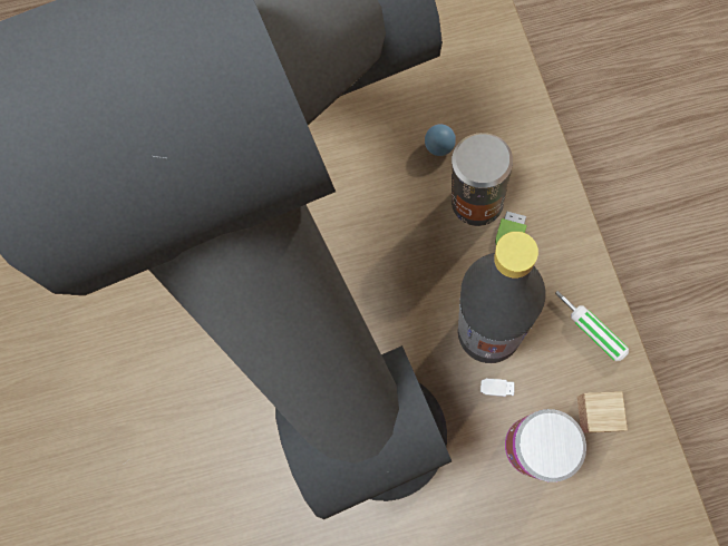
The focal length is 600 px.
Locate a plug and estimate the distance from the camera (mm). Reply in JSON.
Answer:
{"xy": [496, 387], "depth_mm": 684}

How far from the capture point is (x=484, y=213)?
0.706 meters

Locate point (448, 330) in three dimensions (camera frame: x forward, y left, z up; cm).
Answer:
(71.8, -10.2, -6.9)

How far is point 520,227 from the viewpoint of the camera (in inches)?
28.75

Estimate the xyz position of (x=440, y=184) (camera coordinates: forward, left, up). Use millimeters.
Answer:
(773, -99, 114)

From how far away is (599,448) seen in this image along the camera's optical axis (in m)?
0.657

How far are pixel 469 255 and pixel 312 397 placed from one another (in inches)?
16.43

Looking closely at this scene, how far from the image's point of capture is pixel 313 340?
0.331 m

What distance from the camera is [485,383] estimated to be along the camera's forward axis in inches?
27.06

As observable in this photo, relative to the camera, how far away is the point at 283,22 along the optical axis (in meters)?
0.290

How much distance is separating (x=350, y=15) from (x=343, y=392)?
0.750 feet

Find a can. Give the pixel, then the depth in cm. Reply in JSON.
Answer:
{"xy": [479, 178], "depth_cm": 63.7}

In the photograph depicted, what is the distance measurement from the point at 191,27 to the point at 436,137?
0.574 metres

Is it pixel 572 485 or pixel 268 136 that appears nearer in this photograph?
pixel 268 136

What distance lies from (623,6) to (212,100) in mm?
1897

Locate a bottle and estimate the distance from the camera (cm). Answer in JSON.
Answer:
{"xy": [501, 300], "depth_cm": 48.9}

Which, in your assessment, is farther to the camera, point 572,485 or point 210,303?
point 572,485

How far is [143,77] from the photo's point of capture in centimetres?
20.3

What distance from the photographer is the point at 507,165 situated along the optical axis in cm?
63.7

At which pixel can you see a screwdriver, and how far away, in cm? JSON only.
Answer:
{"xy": [597, 331], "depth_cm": 67.3}

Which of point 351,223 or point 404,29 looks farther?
point 351,223
